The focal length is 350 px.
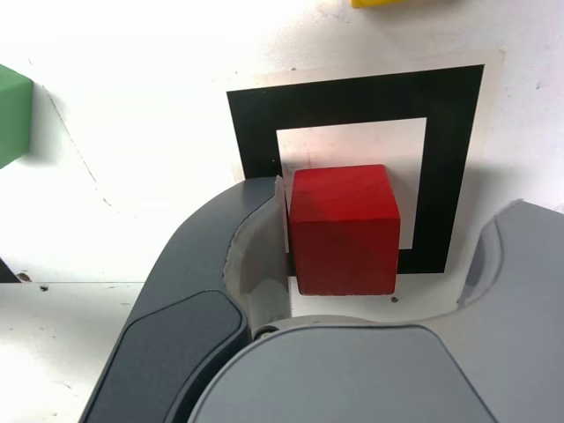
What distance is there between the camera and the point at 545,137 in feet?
0.448

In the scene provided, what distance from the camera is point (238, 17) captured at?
12.3 centimetres

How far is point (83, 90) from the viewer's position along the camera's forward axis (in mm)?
146

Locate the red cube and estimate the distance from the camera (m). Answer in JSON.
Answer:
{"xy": [344, 226], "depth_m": 0.120}

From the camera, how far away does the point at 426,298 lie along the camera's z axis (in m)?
0.196

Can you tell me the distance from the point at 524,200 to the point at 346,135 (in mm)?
87

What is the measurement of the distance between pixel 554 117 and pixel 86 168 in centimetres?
20.6

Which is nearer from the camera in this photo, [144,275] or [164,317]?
[164,317]

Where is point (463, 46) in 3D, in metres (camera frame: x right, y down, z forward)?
(0.066, -0.059, 0.121)

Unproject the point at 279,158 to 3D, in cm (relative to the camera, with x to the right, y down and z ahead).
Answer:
(0.0, -2.4, 15.5)

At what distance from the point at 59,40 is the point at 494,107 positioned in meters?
0.173

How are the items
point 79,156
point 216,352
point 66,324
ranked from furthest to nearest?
point 66,324
point 79,156
point 216,352

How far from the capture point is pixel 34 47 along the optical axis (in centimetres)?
13.7

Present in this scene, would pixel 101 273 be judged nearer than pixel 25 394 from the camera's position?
Yes

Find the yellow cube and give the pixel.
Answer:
[371,2]

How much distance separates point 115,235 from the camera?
194 millimetres

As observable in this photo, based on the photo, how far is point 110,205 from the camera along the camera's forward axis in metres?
0.181

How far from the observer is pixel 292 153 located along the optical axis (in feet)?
0.501

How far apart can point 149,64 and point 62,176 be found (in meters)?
0.081
